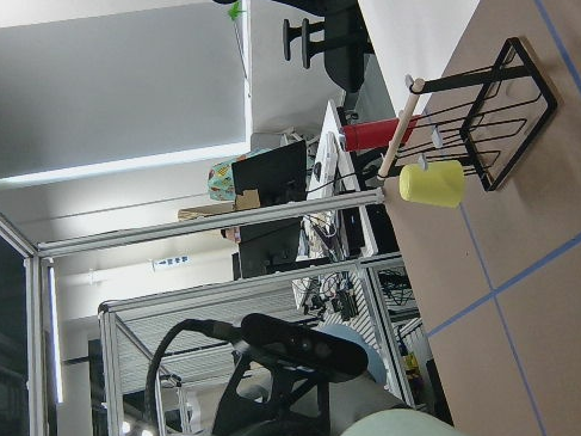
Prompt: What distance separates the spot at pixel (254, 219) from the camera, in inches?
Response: about 56.3 in

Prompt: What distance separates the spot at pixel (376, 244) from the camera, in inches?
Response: about 81.2 in

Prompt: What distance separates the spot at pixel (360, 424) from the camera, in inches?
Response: about 8.0 in

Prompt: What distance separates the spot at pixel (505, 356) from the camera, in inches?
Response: about 39.3 in

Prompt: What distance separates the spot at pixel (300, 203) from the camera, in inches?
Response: about 57.0 in

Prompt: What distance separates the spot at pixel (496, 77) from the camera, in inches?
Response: about 30.1 in

